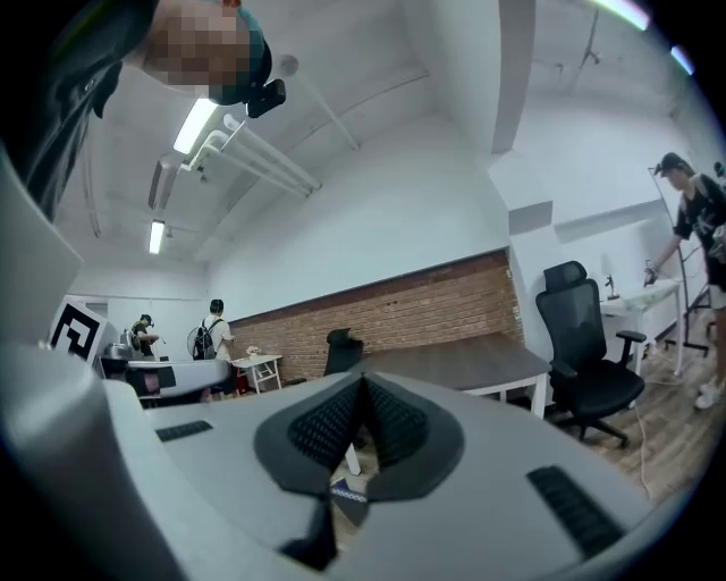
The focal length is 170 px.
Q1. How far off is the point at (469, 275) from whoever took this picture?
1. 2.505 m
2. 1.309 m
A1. 2

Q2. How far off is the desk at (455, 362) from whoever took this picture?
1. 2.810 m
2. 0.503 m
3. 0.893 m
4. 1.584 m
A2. 3

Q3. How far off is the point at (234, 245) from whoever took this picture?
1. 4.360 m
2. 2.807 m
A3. 2

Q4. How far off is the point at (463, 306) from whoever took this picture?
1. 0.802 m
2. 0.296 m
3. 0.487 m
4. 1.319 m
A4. 4

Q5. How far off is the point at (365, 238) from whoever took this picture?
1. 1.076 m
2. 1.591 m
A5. 2

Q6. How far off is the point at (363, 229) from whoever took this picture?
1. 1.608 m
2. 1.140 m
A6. 1

